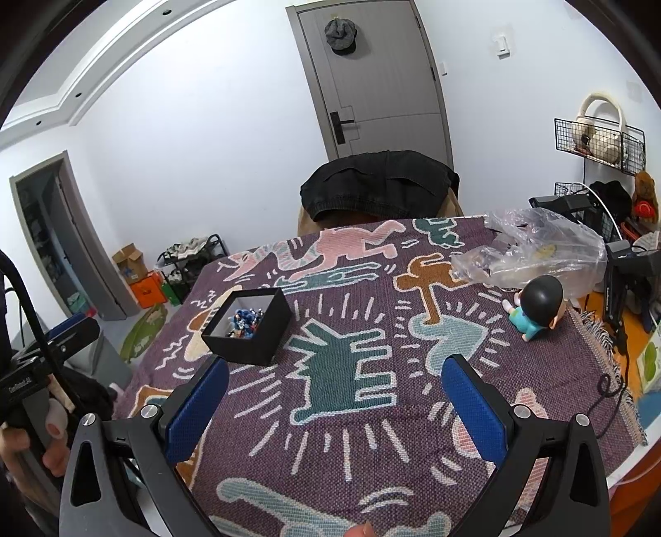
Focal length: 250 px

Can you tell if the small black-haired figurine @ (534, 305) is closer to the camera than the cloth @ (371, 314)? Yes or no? yes
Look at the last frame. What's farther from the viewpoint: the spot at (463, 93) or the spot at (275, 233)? spot at (275, 233)
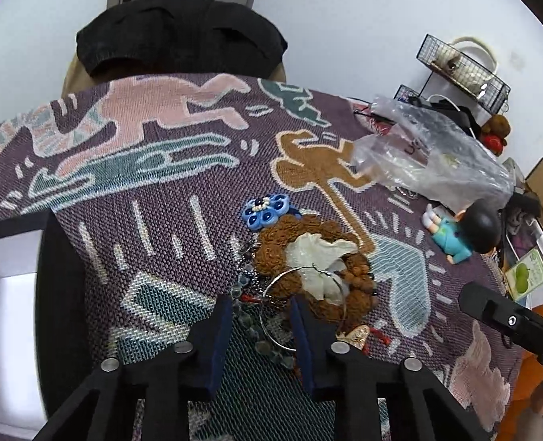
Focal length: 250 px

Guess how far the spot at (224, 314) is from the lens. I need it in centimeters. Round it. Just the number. 10
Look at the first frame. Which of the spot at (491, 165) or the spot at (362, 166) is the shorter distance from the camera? spot at (362, 166)
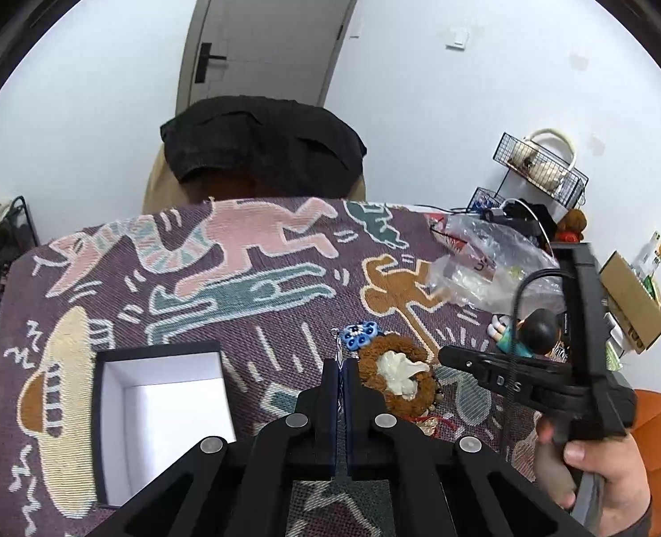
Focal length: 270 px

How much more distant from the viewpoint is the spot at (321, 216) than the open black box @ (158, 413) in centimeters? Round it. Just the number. 27
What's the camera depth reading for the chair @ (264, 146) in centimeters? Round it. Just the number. 55
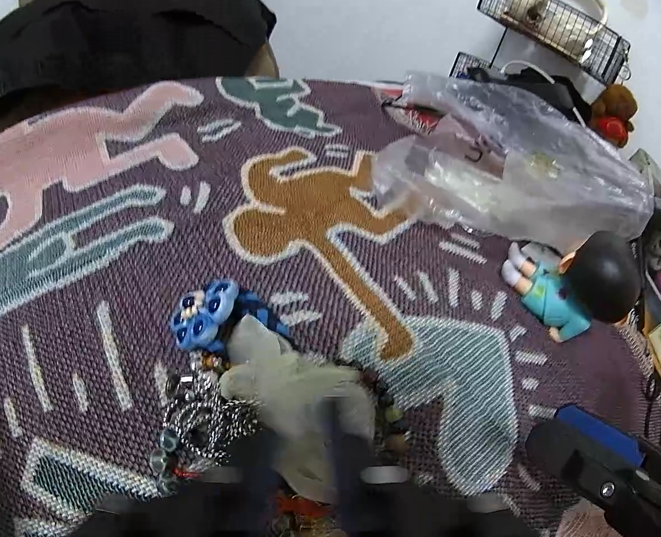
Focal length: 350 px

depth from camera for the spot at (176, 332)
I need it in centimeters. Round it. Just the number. 15
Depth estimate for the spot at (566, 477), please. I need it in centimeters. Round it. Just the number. 9
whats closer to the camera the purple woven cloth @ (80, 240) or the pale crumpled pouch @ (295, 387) pale crumpled pouch
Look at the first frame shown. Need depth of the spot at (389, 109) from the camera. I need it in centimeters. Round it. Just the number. 140
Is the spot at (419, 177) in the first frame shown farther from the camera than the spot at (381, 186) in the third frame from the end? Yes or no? yes
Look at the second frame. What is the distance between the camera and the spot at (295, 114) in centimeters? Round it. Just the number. 35
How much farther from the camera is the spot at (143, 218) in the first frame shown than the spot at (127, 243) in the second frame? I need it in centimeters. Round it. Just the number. 169
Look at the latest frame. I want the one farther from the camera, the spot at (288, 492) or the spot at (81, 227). spot at (81, 227)
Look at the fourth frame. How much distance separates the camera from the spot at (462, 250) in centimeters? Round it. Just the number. 25
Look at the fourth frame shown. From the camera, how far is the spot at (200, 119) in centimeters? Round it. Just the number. 29
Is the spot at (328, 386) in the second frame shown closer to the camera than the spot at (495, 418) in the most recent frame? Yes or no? yes
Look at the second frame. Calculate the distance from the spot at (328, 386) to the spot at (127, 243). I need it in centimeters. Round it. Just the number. 16
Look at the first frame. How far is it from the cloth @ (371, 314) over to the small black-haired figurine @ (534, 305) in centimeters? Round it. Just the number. 24
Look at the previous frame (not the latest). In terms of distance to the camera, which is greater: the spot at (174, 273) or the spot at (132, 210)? spot at (132, 210)
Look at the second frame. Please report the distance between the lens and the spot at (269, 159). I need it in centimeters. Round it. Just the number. 26
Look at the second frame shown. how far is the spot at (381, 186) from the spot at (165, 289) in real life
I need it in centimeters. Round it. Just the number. 28
